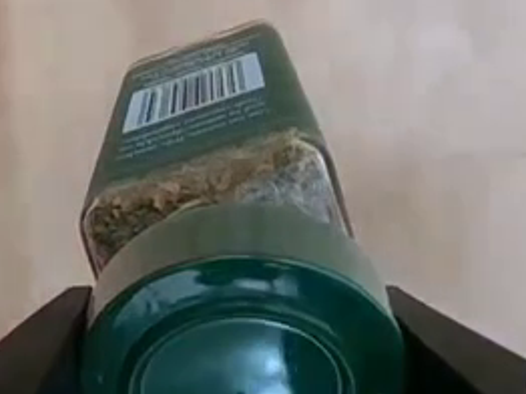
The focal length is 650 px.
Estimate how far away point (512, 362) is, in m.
0.077
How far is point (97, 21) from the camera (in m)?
0.232
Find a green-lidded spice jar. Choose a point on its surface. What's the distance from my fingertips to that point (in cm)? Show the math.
Where the fingertips would meet: pixel (232, 311), depth ≈ 10.9 cm
Green-lidded spice jar: pixel (245, 350), depth ≈ 8.0 cm
Forward = object depth - fingertip depth = 8.0 - 10.9 = -2.9 cm
Right of the fingertips ≈ -0.1 cm
Down from the fingertips ≈ 0.0 cm
Total distance = √(forward² + right² + down²) = √((-2.9)² + (-0.1)² + 0.0²) = 2.9 cm
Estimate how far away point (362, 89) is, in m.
0.222
